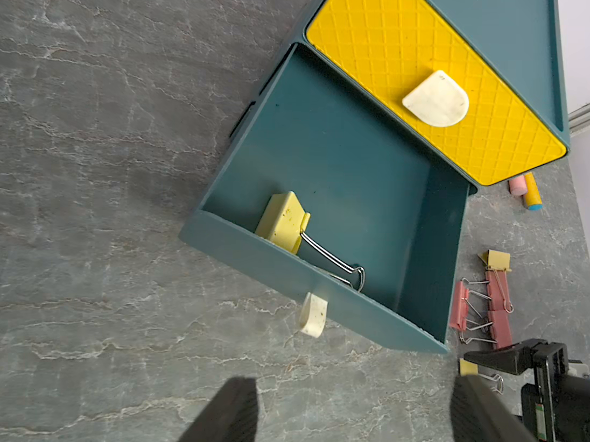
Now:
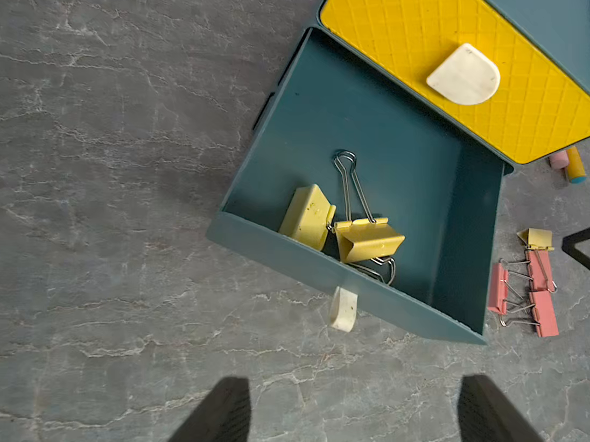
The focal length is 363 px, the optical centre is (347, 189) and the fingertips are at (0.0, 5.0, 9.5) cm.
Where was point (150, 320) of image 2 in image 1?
[111, 322]
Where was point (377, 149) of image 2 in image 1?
[350, 164]
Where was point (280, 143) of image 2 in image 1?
[258, 151]
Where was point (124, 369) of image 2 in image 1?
[79, 373]
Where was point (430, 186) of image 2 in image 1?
[400, 202]
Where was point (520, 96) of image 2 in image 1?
[486, 122]
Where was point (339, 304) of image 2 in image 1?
[309, 309]
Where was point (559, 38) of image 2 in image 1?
[521, 74]
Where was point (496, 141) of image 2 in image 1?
[462, 162]
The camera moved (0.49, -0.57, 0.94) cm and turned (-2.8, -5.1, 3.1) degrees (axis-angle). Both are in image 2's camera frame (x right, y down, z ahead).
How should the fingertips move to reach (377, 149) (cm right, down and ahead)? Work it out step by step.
In image 1: (350, 164)
Lens distortion: small
Corrected for the turn = (350, 164) rotated by (2.8, 5.1, -3.1) degrees = (381, 145)
Disparity in x = 381 - 377 = 4 px, too small to triangulate
Estimated depth: about 30.8 cm
Right of the camera: about 2.5 cm
Down from the camera: about -3.2 cm
From the fingertips = (right, down, depth) - fingertips = (2.5, -3.2, 30.8) - (0.0, 5.0, 9.5) = (2.5, -8.2, 21.3) cm
Between the fingers? no
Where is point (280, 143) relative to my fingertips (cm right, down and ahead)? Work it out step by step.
In image 1: (258, 151)
Lens distortion: small
Corrected for the turn = (258, 151) rotated by (2.8, 5.1, -3.1) degrees = (289, 138)
Disparity in x = 289 - 280 = 9 px, too small to triangulate
Estimated depth: about 26.9 cm
Right of the camera: about -5.0 cm
Down from the camera: about -3.2 cm
From the fingertips = (right, down, depth) - fingertips = (-5.0, -3.2, 26.9) - (0.0, 5.0, 9.5) = (-5.0, -8.2, 17.4) cm
Between the fingers? no
